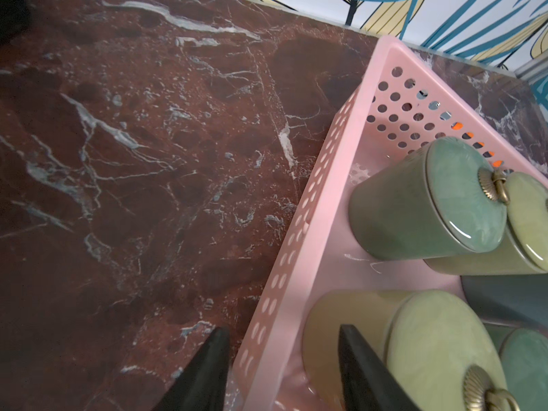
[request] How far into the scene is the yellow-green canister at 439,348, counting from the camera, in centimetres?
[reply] Around 10.1 centimetres.
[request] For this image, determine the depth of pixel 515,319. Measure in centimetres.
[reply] Around 20.3 centimetres.
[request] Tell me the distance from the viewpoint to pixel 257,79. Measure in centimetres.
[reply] Around 22.4 centimetres.
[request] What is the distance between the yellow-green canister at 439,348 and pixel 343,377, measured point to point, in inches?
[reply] Around 2.0 inches.
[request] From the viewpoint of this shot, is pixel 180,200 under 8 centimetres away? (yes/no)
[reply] No.
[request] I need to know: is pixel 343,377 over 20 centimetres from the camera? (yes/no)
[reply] No.
